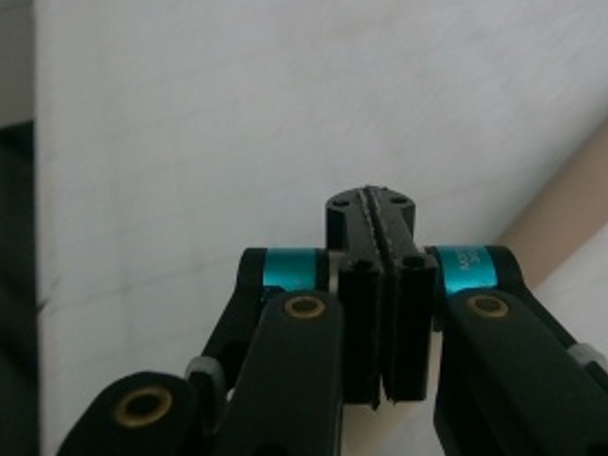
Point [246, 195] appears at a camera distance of 15.9 centimetres.
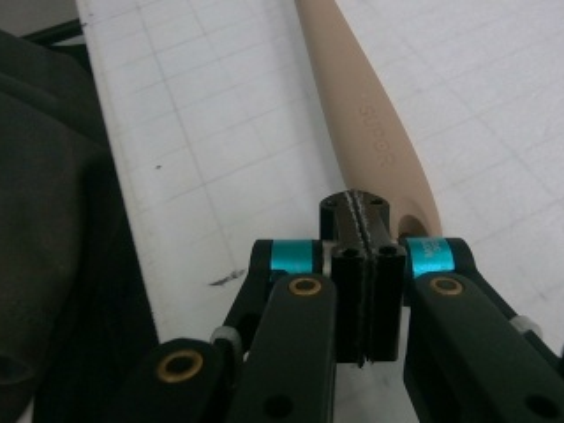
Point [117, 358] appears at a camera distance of 17.7 centimetres.
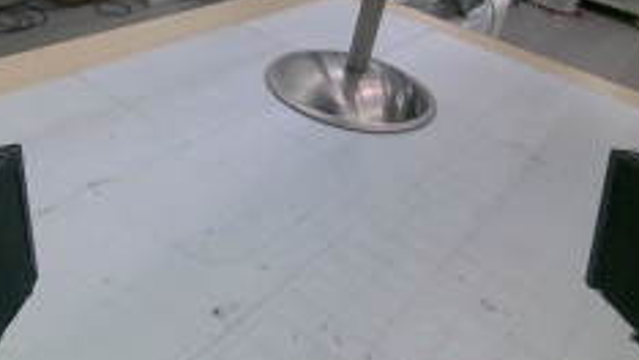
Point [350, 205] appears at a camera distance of 38.8 centimetres.
